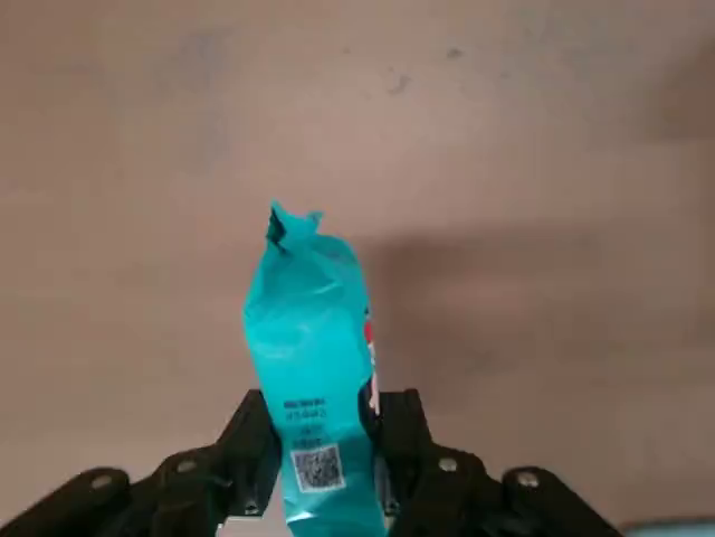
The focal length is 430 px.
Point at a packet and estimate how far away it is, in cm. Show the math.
Location: (306, 310)
Edges: (258, 377), (373, 364)
Apparent span = √((373 - 258)² + (377 - 364)²) = 116 px
True span ≈ 2.9 cm
Depth = focal length · true span / apparent span = 430 · 2.9 / 116 = 10.8 cm
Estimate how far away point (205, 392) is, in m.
0.31
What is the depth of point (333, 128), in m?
0.26
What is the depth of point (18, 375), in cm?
32.0
